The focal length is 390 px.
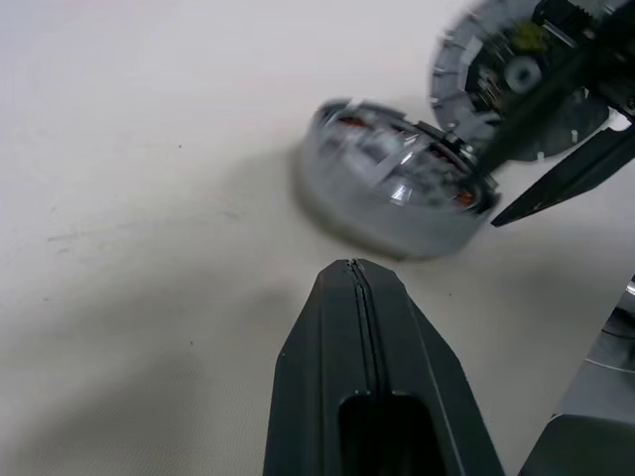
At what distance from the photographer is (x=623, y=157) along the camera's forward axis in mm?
143

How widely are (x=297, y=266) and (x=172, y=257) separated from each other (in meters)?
0.04

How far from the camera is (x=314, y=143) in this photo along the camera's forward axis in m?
0.17

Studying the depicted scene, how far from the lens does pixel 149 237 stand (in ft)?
0.45

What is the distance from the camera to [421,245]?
0.537 ft

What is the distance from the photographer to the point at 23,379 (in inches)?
3.80

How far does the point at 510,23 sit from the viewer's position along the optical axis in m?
0.15

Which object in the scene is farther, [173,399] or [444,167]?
[444,167]

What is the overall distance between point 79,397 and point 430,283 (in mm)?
129

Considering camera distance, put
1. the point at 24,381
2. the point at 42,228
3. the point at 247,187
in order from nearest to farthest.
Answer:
1. the point at 24,381
2. the point at 42,228
3. the point at 247,187

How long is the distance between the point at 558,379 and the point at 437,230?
73 mm

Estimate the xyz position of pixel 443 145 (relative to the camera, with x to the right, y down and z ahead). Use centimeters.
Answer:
(5.5, -4.2, 17.3)

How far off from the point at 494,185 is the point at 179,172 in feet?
0.44

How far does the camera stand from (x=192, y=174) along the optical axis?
0.16 meters

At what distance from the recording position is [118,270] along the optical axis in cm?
12.4

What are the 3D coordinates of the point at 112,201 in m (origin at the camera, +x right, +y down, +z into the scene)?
(-0.074, -0.014, 0.141)

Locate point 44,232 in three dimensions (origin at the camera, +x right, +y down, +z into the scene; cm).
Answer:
(-8.8, -0.2, 12.5)

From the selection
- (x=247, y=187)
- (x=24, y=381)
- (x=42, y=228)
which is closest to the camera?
(x=24, y=381)

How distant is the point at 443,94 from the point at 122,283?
154mm

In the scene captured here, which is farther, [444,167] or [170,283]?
[444,167]

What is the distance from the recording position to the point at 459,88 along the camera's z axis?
0.17 m

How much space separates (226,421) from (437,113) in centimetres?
15.6

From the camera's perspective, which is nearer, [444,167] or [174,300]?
[174,300]
